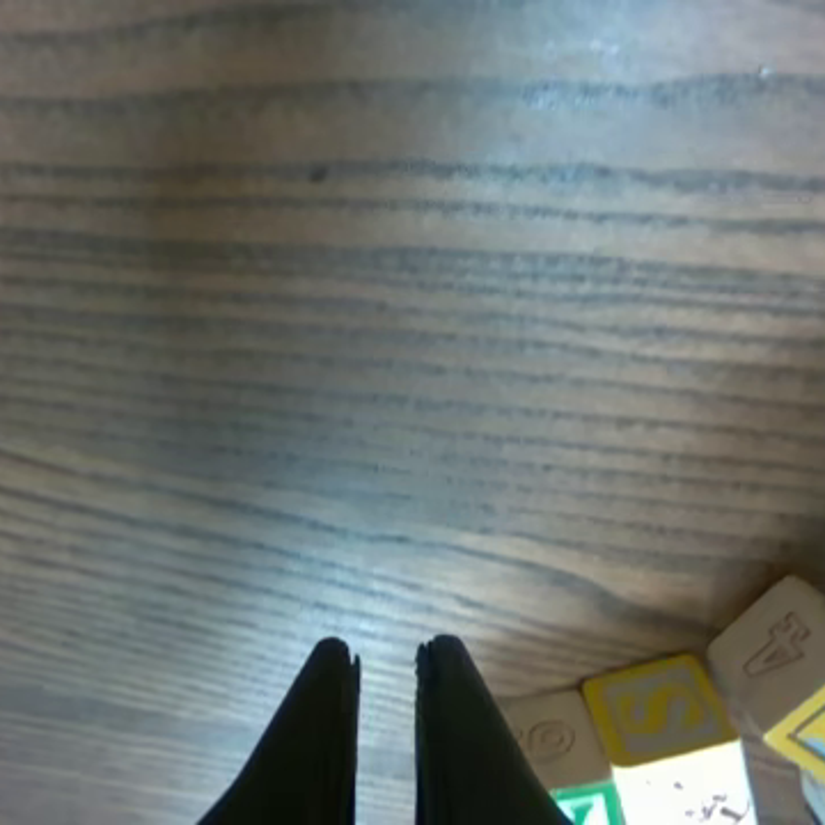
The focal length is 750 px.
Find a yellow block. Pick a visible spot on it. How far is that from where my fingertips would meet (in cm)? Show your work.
Where the fingertips would meet: at (368, 677), depth ≈ 9.5 cm
Yellow block: at (656, 706), depth ≈ 18.0 cm
Ahead = object depth - fingertip depth = 18.0 - 9.5 = 8.5 cm
Right of the fingertips ≈ 6.9 cm
Down from the fingertips ≈ 3.8 cm
Total distance = √(ahead² + right² + down²) = √(8.5² + 6.9² + 3.8²) = 11.6 cm
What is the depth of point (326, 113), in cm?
14.3
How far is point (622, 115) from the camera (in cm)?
14.3
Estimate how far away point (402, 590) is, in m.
0.184
